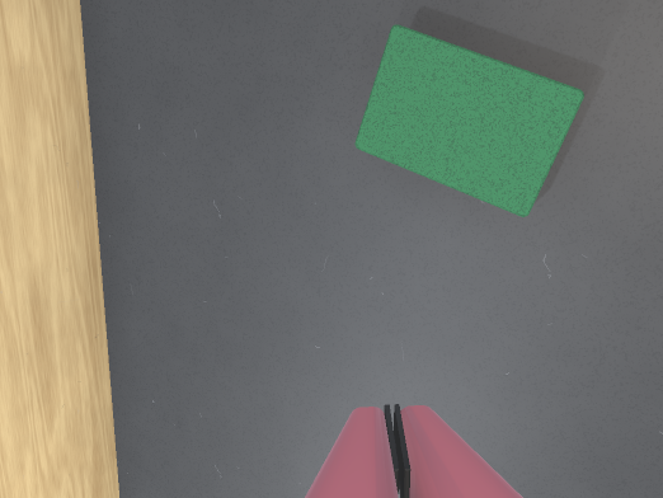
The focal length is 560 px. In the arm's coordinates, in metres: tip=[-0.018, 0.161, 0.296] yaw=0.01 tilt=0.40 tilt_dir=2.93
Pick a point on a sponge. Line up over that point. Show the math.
Sponge: at (466, 120)
Where the gripper would land: (517, 208)
Gap right in the picture ≈ -0.028 m
Gap up in the picture ≈ 0.053 m
Picture right, in the arm's axes = (cos(yaw), sin(yaw)) = (cos(0.01), sin(0.01)) = (1.000, 0.010)
Picture up, in the arm's axes = (-sin(yaw), cos(yaw)) = (-0.010, 1.000)
Move = gap right × picture right + gap up × picture up = -0.028 × (1.000, 0.010) + 0.053 × (-0.010, 1.000) = (-0.029, 0.053) m
Target = tip + move = (-0.018, 0.161) + (-0.029, 0.053) = (-0.047, 0.214) m
Distance to move = √((-0.029)² + 0.053²) = 0.060 m
Lined up before moving (within 0.02 m)? 0.060 ≥ 0.02, so no
